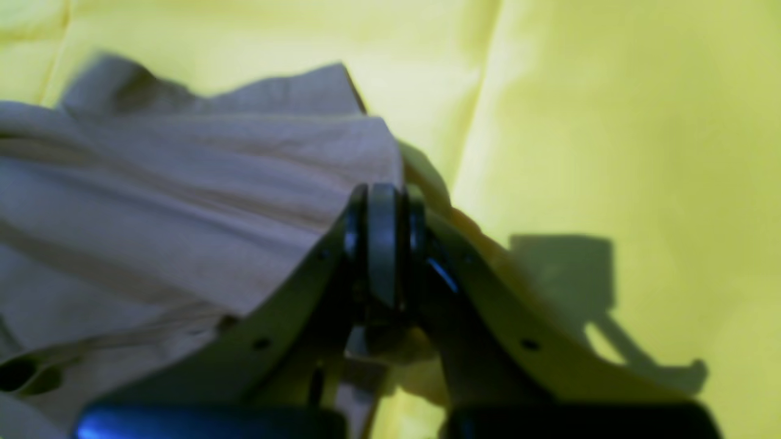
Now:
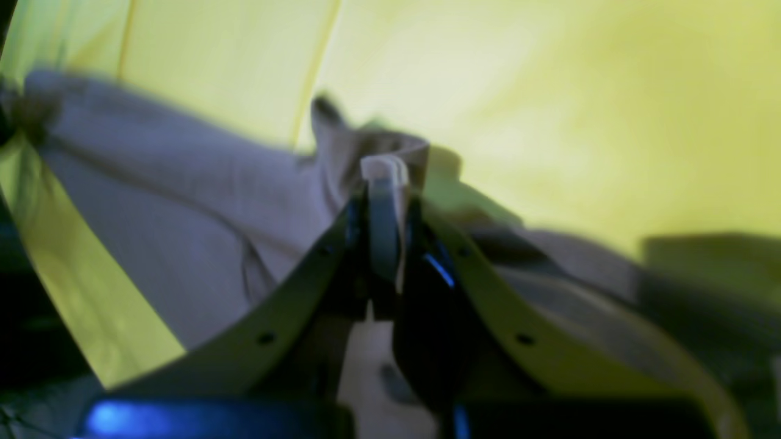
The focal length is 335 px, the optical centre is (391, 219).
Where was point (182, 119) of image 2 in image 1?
out of view
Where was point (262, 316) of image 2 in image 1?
on the gripper
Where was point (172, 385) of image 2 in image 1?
on the gripper
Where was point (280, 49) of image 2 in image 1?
out of view
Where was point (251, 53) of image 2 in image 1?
out of view
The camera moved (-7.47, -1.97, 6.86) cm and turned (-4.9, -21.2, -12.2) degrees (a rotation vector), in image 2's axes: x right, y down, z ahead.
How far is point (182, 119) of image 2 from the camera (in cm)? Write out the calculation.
In image 1: out of view, so can't triangulate
Estimated depth ≈ 23.2 cm
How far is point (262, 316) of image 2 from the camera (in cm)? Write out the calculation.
In image 1: it moves with the camera, so can't triangulate
Estimated depth ≈ 6.4 cm
